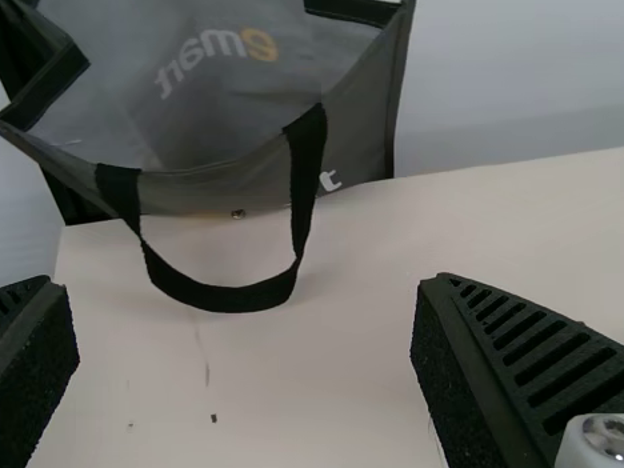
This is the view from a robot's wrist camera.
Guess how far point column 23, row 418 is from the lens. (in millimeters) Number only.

90

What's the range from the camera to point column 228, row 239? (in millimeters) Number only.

482

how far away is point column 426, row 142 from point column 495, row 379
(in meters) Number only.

0.714

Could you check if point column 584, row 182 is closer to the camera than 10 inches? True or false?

false

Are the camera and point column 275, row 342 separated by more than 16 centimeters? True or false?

true

